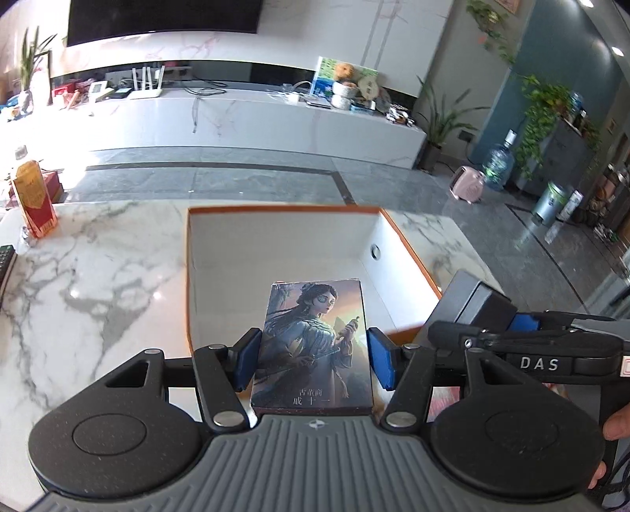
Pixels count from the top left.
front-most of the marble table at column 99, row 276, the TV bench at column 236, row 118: marble table
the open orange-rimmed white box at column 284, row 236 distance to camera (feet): 1.4
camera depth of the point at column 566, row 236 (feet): 7.1
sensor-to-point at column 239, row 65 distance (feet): 4.6
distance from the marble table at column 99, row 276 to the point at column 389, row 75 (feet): 6.3
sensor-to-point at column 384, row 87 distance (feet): 5.4
